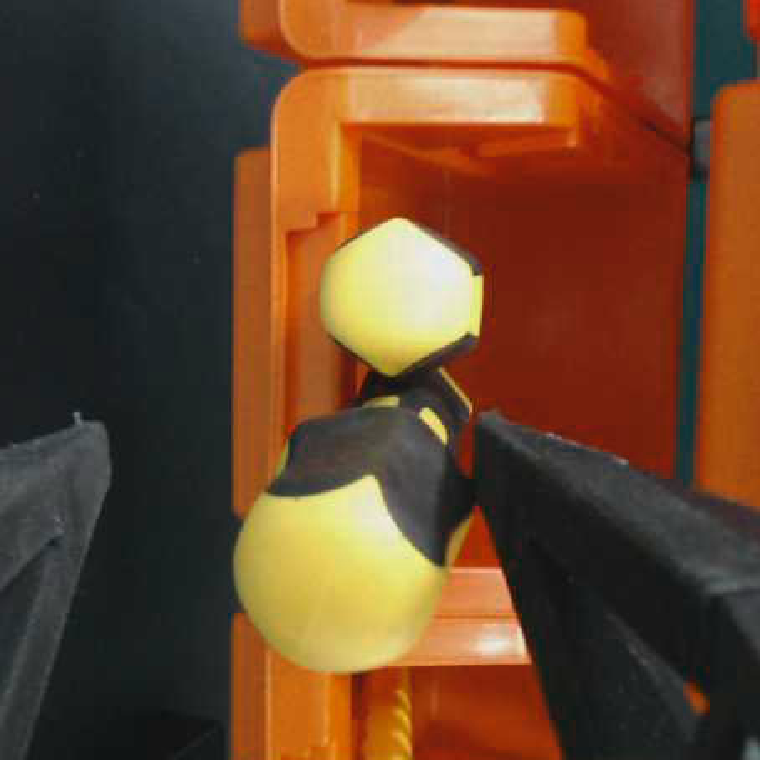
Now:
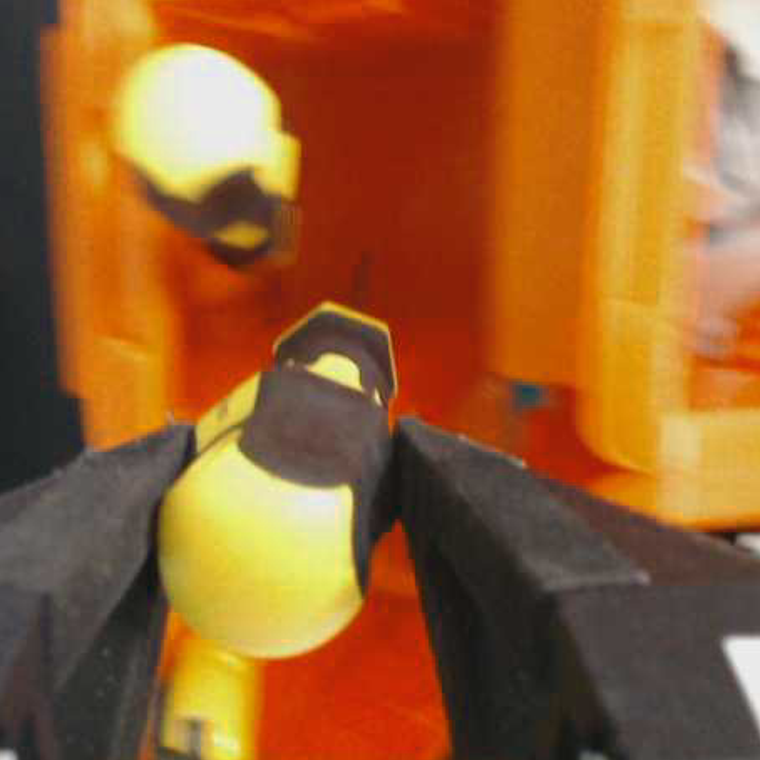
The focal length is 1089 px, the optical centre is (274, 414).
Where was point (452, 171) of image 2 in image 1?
[608, 312]
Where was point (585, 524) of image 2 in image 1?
on the gripper
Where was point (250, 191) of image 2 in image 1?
moved
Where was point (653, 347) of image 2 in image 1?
out of view
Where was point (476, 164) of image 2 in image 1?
[633, 306]
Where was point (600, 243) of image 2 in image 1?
out of view
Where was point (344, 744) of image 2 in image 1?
out of view
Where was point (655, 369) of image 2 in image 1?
out of view
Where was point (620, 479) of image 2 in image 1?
out of view
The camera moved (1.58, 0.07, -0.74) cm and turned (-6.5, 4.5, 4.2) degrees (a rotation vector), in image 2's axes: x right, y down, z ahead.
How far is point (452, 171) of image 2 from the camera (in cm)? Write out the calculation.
Match in image 1: (608, 312)
Lens distortion: small
Corrected for the turn = (608, 312) rotated by (6.5, -4.5, -4.2) degrees = (509, 168)
Disparity in x = 509 - 452 = 57 px
Pixels from centre = 509 - 274 = 235 px
Depth = (focal length * move right - pixels from centre * move ahead) / disparity = (1089 * 1.58 - 235 * (-0.74)) / 57 = (1720.62 - (-173.9)) / 57 = 1894.52 / 57 = 33.2 cm
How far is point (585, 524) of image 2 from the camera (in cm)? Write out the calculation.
Match in image 1: it moves with the camera, so can't triangulate
Depth ≈ 9.9 cm
